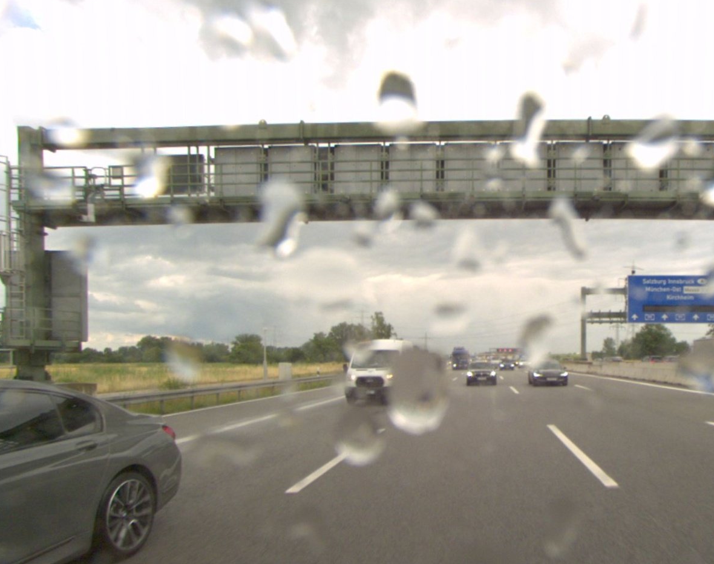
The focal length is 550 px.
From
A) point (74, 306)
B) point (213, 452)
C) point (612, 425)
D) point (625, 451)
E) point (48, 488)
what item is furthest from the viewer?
point (74, 306)

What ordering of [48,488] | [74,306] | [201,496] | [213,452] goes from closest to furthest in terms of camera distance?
[48,488], [201,496], [213,452], [74,306]

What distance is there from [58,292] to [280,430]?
421 inches

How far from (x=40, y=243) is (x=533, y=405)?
17.0 meters

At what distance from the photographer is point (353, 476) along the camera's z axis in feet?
25.9

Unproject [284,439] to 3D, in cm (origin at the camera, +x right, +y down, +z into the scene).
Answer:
(-146, 346, 1218)

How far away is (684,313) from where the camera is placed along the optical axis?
57.8 m

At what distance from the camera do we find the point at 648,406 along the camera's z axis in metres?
15.7

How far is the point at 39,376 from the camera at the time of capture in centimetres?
2014

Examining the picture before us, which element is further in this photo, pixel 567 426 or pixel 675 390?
pixel 675 390

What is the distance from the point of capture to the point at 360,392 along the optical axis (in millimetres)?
19141

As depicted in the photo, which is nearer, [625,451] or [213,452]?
[625,451]

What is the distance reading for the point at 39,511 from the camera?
386 centimetres

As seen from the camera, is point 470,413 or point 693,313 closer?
point 470,413

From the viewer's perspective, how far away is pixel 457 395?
24.0 meters

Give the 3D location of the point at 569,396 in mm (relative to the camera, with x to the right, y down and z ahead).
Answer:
(9095, 4752, 21721)

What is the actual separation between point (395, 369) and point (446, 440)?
8735 mm

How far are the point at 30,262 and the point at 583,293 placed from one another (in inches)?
2211

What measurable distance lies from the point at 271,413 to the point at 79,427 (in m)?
14.1

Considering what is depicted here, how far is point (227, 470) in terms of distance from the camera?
29.5ft

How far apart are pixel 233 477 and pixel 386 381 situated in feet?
36.0

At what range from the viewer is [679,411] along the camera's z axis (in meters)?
13.9

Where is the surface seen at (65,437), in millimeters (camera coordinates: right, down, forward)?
(-2109, 1199, 4556)
